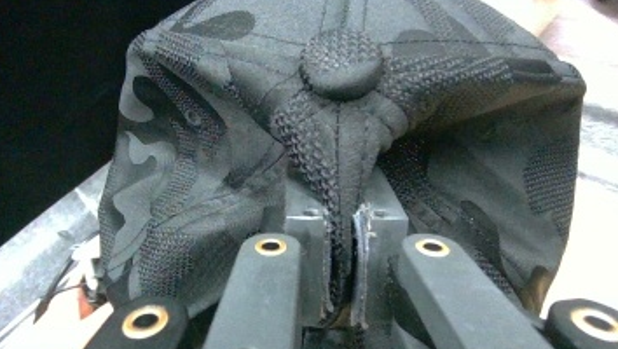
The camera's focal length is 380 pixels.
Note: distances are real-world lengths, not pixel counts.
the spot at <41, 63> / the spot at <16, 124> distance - 21.0 centimeters
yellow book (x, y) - Not found
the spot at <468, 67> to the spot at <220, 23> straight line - 6.8 centimeters
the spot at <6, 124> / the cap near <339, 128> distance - 141.0 centimeters
